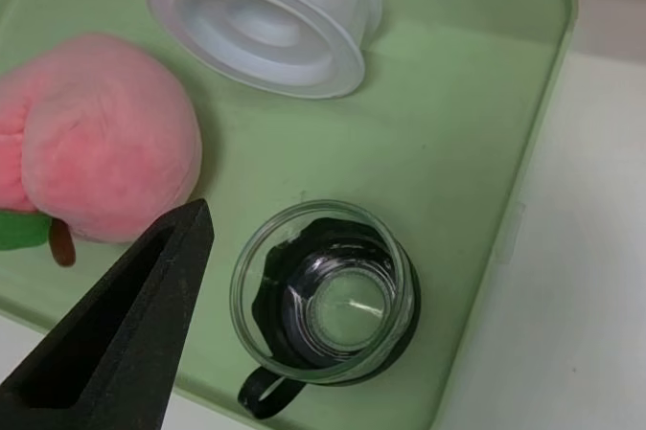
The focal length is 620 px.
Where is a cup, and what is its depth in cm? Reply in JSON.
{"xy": [324, 295], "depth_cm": 30.3}
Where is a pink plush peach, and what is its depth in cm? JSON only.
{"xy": [72, 144], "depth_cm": 26.8}
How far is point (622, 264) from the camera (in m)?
0.279
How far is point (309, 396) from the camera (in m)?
0.294
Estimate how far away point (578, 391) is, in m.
0.268
